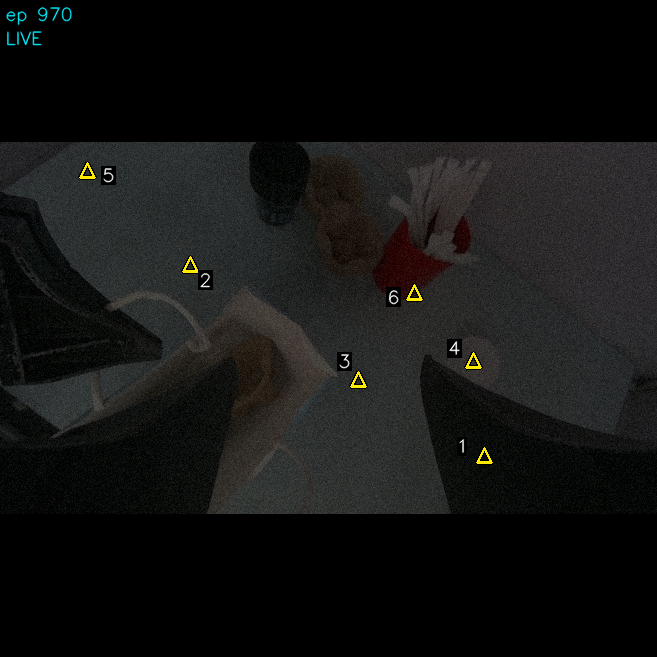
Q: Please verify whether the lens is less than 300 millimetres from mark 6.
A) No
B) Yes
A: A)
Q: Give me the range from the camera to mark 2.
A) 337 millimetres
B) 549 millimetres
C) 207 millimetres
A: B)
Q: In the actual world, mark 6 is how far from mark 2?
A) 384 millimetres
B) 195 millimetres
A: A)
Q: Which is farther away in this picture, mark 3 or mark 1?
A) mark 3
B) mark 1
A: A)
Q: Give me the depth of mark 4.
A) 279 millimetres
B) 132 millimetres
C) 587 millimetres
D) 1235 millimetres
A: C)
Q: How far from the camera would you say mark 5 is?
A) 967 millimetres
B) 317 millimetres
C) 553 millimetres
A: C)
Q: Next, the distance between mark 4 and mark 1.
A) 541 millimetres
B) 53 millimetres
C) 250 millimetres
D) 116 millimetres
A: A)
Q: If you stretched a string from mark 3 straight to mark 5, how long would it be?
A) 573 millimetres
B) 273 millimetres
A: A)
